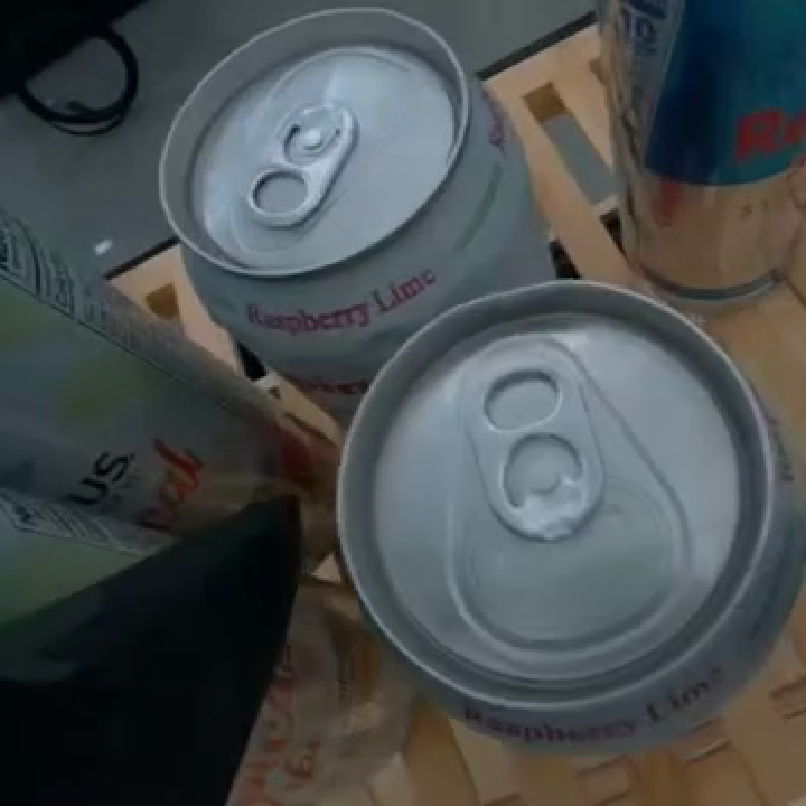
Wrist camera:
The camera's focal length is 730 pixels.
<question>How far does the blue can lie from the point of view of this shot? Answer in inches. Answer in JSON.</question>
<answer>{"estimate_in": 5.1}</answer>
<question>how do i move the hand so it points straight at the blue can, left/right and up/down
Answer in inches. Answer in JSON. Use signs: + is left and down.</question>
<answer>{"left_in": -1.1, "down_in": -2.7}</answer>
